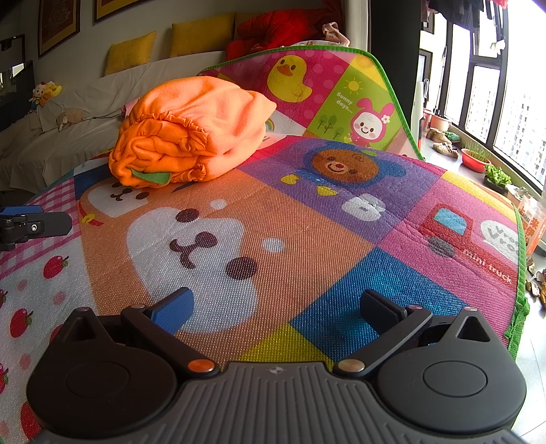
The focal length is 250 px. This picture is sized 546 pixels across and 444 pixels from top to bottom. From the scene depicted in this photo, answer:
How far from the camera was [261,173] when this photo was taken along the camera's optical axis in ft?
0.960

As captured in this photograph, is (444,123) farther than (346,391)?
Yes

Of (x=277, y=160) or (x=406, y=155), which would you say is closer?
(x=277, y=160)

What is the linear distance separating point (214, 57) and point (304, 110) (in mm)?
883

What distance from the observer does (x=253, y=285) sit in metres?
0.165

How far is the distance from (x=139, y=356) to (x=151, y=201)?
22.7cm

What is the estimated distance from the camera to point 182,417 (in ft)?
0.124

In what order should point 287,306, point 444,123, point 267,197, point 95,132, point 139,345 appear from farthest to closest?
1. point 444,123
2. point 95,132
3. point 267,197
4. point 287,306
5. point 139,345

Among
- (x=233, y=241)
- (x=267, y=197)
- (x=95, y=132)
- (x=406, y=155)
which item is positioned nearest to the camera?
(x=233, y=241)

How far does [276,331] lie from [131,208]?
0.201 m

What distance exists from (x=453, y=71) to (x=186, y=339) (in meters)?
3.960

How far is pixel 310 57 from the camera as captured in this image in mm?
500

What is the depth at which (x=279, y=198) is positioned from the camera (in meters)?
0.250

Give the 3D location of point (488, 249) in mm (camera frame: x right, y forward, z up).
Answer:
(210, 187, -19)

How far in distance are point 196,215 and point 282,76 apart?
490 mm

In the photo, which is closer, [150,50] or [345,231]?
[345,231]

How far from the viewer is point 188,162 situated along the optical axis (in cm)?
26.0

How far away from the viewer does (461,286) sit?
15.6cm

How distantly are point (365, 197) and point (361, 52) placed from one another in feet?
1.490

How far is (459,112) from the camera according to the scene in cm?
241.4

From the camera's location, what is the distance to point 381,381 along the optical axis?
49 millimetres

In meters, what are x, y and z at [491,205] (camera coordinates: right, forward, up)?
(0.288, 0.251, 0.034)

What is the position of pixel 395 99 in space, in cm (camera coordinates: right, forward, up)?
(29.1, 51.5, 32.1)
